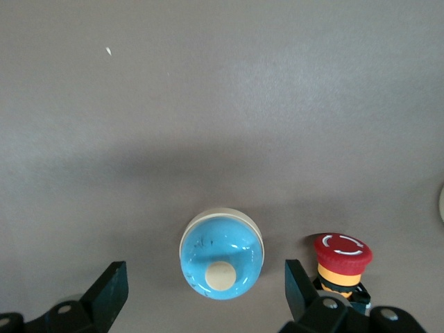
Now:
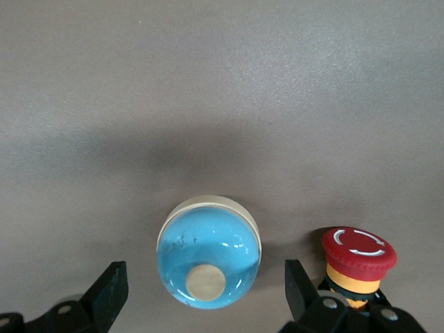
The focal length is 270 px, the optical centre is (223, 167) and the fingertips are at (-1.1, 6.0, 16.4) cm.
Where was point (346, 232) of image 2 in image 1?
[333, 237]
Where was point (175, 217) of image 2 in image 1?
[195, 225]
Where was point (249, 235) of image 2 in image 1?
[254, 239]
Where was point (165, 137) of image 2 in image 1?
[178, 158]
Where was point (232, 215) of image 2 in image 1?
[240, 223]
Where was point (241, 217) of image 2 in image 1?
[248, 225]
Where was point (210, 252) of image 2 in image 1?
[224, 252]
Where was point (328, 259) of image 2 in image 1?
[318, 258]
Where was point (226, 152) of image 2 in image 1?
[234, 173]
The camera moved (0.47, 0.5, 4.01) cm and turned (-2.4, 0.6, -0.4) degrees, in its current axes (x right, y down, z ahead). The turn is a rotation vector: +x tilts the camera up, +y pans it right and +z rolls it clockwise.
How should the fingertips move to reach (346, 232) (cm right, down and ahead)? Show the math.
Match in image 1: (333, 237)
Lens distortion: small
With the camera's turn undone = (333, 237) rotated by (2.4, -0.6, 0.4) degrees = (328, 226)
Parallax in x = 328 - 346 = -18 px
Pixels from centre = 328 - 223 = 105 px
Depth = (focal length * move right - pixels from centre * move ahead) / parallax = (270 * 0.47 - 105 * 4.01) / (-18) = (126.9 - 421.05) / (-18) = -294.15 / (-18) = 16.3 cm
Right of the camera = (x - centre x) * depth / focal length = (346 - 223) * 16.3 / 270 = 7.4 cm
Down from the camera = (y - centre y) * depth / focal length = (232 - 167) * 16.3 / 270 = 3.9 cm
Offset = (right, down, depth) - fingertips = (7.4, 3.9, 16.3) - (-1.1, 6.0, 16.4) = (8.5, -2.1, -0.1) cm
Between the fingers? no
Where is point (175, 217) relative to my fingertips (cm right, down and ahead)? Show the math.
Match in image 1: (195, 225)
Lens distortion: small
With the camera's turn undone = (195, 225) rotated by (2.4, -0.6, 0.4) degrees = (192, 213)
Parallax in x = 192 - 175 = 17 px
Pixels from centre = 192 - 223 = -31 px
Depth = (focal length * move right - pixels from centre * move ahead) / parallax = (270 * 0.47 - (-31) * 4.01) / 17 = (126.9 - (-124.31)) / 17 = 251.21 / 17 = 14.8 cm
Right of the camera = (x - centre x) * depth / focal length = (175 - 223) * 14.8 / 270 = -2.6 cm
Down from the camera = (y - centre y) * depth / focal length = (217 - 167) * 14.8 / 270 = 2.7 cm
Offset = (right, down, depth) - fingertips = (-2.6, 2.7, 14.8) - (-1.1, 6.0, 16.4) = (-1.5, -3.3, -1.6) cm
Between the fingers? no
